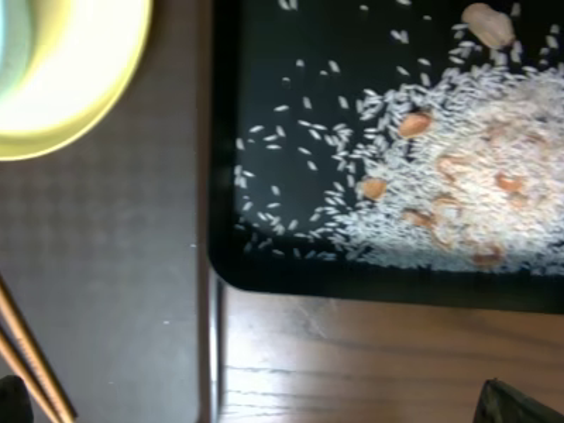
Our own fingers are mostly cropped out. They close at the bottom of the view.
Prompt: How should the jaws travel relative to themselves to get to the black tray at (265,35)?
Response: right: 0.009 metres, up: 0.075 metres and forward: 0.207 metres

Prompt: Tell me the horizontal and vertical moves to align the end effector with the pale-yellow plate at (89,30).
Response: left: 0.090 metres and up: 0.078 metres

Prompt: How far is the pale-yellow plate beyond where the jaws currently end, along the gripper axis?
Response: 0.212 metres

